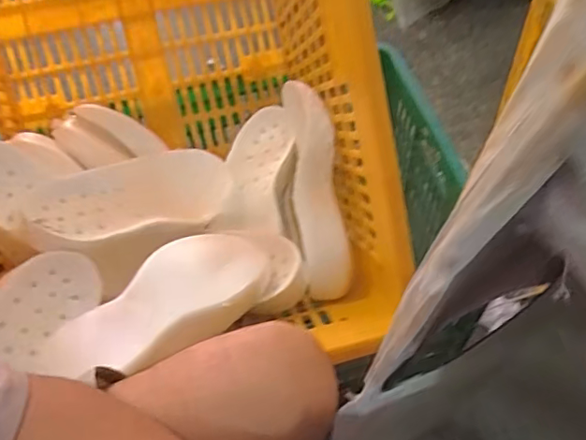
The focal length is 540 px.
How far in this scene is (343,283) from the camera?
0.655 meters

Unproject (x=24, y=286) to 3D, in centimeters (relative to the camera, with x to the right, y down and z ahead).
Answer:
(-27.5, 6.8, 54.9)

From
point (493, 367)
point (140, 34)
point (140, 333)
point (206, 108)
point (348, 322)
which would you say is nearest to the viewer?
point (493, 367)

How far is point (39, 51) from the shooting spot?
2.662 ft

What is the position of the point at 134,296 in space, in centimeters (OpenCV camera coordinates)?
(-16.5, 7.9, 55.8)

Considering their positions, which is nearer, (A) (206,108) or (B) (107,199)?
(B) (107,199)

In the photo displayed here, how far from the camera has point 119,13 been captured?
2.781 feet

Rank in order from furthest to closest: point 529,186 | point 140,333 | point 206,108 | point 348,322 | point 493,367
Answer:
point 206,108 → point 348,322 → point 140,333 → point 493,367 → point 529,186

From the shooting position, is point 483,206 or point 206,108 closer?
point 483,206

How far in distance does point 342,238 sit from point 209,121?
0.413 m

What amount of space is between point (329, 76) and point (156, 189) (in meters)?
0.264

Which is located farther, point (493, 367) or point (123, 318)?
point (123, 318)

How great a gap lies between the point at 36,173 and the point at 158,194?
144 mm

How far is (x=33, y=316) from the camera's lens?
1.778ft

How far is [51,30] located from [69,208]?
0.352 meters

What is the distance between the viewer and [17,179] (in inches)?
24.04

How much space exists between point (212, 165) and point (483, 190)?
2.189 ft

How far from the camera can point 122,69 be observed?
0.847 m

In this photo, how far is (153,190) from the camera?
691mm

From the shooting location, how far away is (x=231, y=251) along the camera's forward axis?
642 millimetres

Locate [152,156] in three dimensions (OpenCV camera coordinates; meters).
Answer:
(-0.188, -0.085, 0.717)

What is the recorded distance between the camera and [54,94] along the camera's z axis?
2.729ft

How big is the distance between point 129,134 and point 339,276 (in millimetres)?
342
